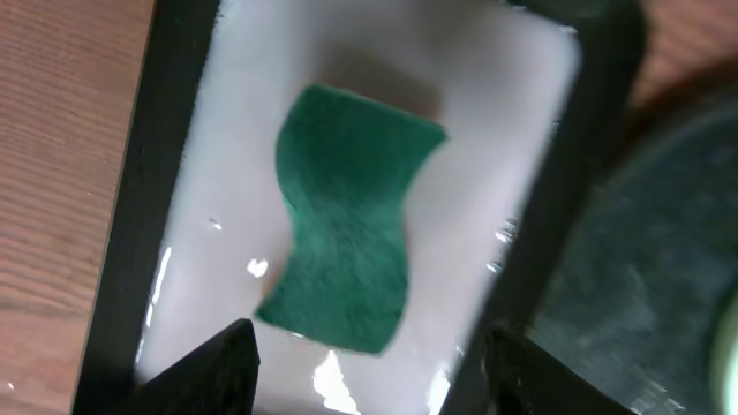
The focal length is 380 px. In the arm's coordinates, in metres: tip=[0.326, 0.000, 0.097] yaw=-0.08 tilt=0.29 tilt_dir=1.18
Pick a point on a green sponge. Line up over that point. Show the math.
Green sponge: at (345, 231)
Spot straight below the gripper: (353, 252)
Gap right in the picture ≈ -0.003 m
Gap up in the picture ≈ 0.010 m
Picture right, in the arm's axes = (cos(yaw), sin(yaw)) = (cos(-0.08), sin(-0.08)) = (0.997, -0.080)
Picture up, in the arm's axes = (-sin(yaw), cos(yaw)) = (0.080, 0.997)
Move = gap right × picture right + gap up × picture up = -0.003 × (0.997, -0.080) + 0.010 × (0.080, 0.997) = (-0.002, 0.010) m
Goal = tip + move = (0.326, 0.000) + (-0.002, 0.010) = (0.324, 0.010) m
Distance to move = √((-0.002)² + 0.010²) = 0.010 m
Lined up to begin with (within 0.02 m)? 0.010 < 0.02, so yes
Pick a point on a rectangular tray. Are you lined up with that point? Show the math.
Rectangular tray: at (127, 231)
Spot straight below the gripper: (353, 252)
Gap right in the picture ≈ -0.095 m
Gap up in the picture ≈ 0.011 m
Picture right, in the arm's axes = (cos(yaw), sin(yaw)) = (cos(-0.08), sin(-0.08)) = (0.997, -0.080)
Picture up, in the arm's axes = (-sin(yaw), cos(yaw)) = (0.080, 0.997)
Move = gap right × picture right + gap up × picture up = -0.095 × (0.997, -0.080) + 0.011 × (0.080, 0.997) = (-0.094, 0.019) m
Goal = tip + move = (0.326, 0.000) + (-0.094, 0.019) = (0.232, 0.019) m
Distance to move = √((-0.094)² + 0.019²) = 0.096 m
Lined up (within 0.02 m)? 0.096 ≥ 0.02, so no
